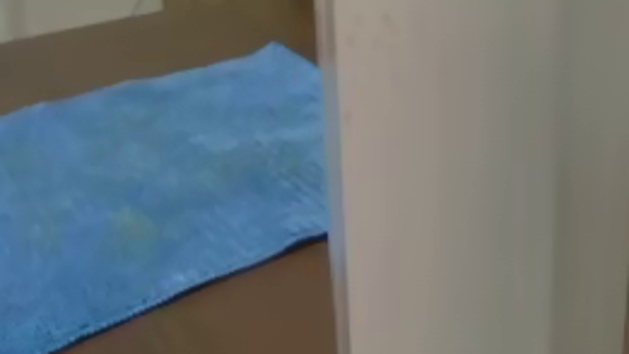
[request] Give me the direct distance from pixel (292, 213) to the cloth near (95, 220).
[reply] 11.4 centimetres
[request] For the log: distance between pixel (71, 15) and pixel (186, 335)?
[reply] 156.9 centimetres
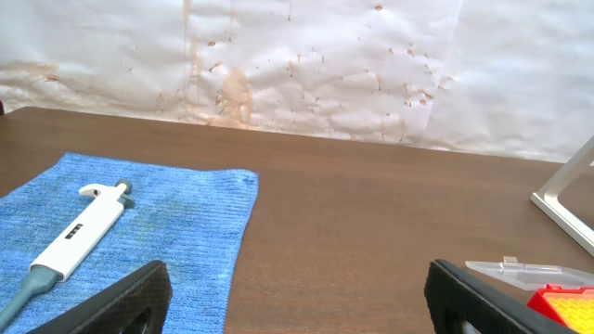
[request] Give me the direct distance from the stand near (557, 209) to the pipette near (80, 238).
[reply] 63.5 centimetres
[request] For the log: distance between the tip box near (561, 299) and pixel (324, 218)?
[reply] 24.1 centimetres
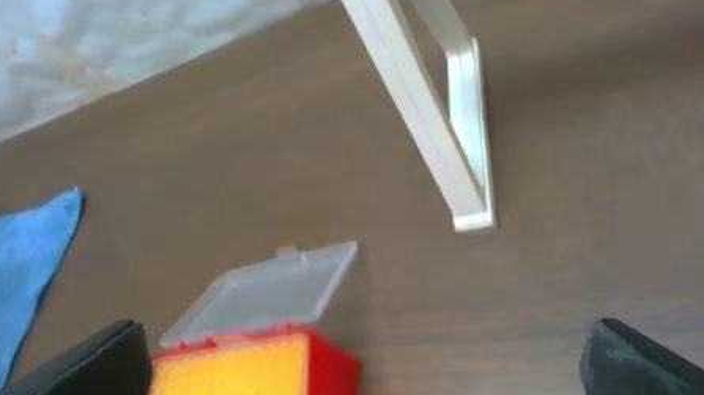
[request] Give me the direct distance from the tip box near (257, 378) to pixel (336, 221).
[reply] 14.4 centimetres
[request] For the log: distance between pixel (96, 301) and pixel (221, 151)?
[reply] 18.4 centimetres
